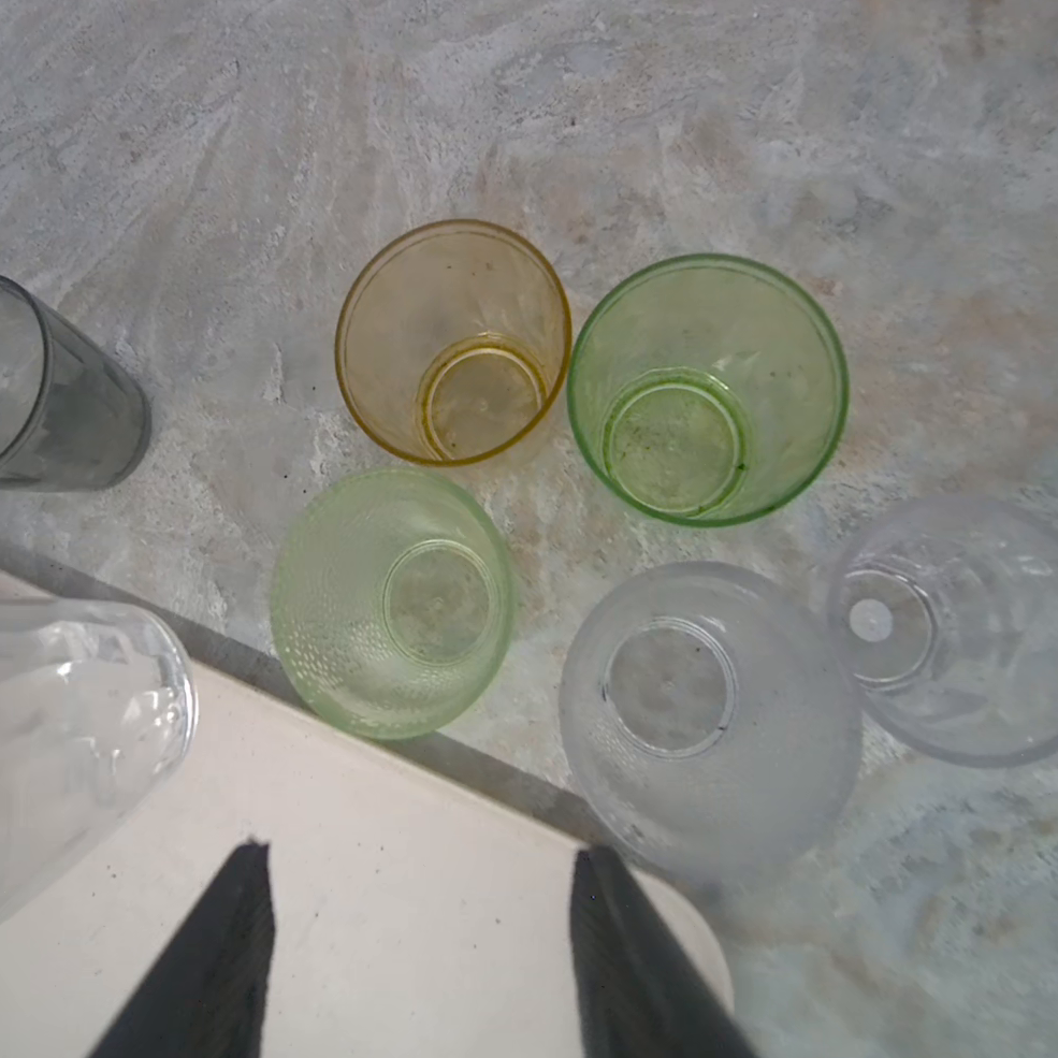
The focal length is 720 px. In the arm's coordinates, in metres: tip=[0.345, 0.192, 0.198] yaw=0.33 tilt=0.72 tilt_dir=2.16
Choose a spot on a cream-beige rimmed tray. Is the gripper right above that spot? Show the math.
Cream-beige rimmed tray: pixel (423, 987)
Spot straight below the gripper: (526, 733)
Gap right in the picture ~ -0.039 m
Gap up in the picture ~ -0.083 m
Picture right, in the arm's axes = (cos(yaw), sin(yaw)) = (cos(0.33), sin(0.33)) = (0.946, 0.324)
Picture up, in the arm's axes = (-sin(yaw), cos(yaw)) = (-0.324, 0.946)
Move = gap right * picture right + gap up * picture up = -0.039 * (0.946, 0.324) + (-0.083) * (-0.324, 0.946) = (-0.010, -0.091) m
Goal = tip + move = (0.345, 0.192) + (-0.010, -0.091) = (0.335, 0.101) m
Distance to move = sqrt((-0.010)**2 + (-0.091)**2) = 0.092 m
Lined up (within 0.02 m)? 0.092 >= 0.02, so no
